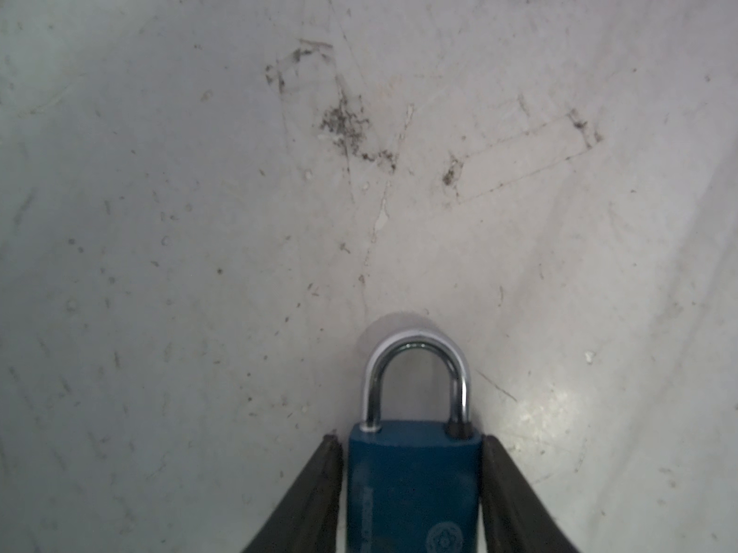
The distance separating the lock at (412, 489) from the fingertips is 0.4 inches.
